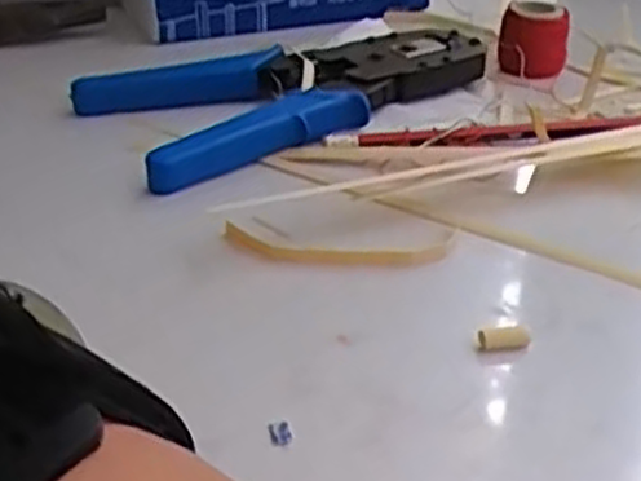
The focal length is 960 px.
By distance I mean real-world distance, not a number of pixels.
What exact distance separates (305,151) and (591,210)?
12.1cm

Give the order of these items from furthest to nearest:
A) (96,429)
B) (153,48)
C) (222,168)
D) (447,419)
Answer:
1. (153,48)
2. (222,168)
3. (447,419)
4. (96,429)

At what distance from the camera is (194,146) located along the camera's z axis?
0.381m

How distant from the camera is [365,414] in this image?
26.4cm

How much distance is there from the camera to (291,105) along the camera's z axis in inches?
16.06

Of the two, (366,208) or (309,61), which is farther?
(309,61)

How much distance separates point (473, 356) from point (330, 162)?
144 millimetres

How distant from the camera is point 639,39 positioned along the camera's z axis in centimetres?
53.7

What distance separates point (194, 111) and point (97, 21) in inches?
4.78

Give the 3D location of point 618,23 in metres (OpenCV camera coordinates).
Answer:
(0.166, -0.121, 0.534)

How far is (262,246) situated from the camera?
0.336 meters

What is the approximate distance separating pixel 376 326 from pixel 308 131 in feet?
0.459

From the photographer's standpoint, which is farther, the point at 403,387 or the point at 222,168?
the point at 222,168

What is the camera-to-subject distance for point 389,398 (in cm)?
26.8

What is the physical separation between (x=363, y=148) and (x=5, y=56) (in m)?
0.242

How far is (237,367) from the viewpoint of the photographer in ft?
0.956

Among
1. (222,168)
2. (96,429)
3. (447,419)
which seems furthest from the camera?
(222,168)

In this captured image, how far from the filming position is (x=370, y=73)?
17.87 inches

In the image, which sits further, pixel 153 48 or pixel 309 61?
pixel 153 48

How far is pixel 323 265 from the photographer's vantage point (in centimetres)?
32.7

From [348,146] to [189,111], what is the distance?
0.092 meters

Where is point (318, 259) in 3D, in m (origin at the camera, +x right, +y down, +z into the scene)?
(-0.001, 0.006, 0.328)

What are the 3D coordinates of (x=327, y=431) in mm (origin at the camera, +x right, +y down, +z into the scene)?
(2, 51, 260)
